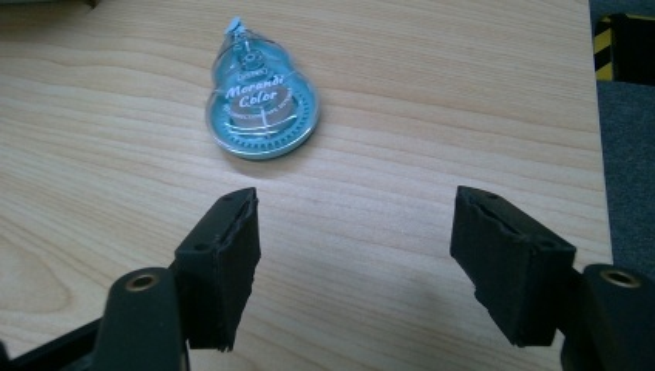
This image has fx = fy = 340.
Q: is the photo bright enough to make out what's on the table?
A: yes, the lighting is a bit dull but the tabletop is easy to see.
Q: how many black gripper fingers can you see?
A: two
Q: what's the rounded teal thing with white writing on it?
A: it looks like a correction tape dispenser in a clear plastic case.
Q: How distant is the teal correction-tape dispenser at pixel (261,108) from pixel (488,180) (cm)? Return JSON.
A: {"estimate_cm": 10.1}
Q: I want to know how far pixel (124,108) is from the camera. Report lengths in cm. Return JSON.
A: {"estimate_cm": 17.3}
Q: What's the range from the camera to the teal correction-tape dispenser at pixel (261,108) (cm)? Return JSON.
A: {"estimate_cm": 14.6}
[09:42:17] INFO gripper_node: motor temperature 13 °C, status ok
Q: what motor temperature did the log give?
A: the log gave a motor temperature of 13 °C.
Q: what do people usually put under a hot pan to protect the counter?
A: a trivet
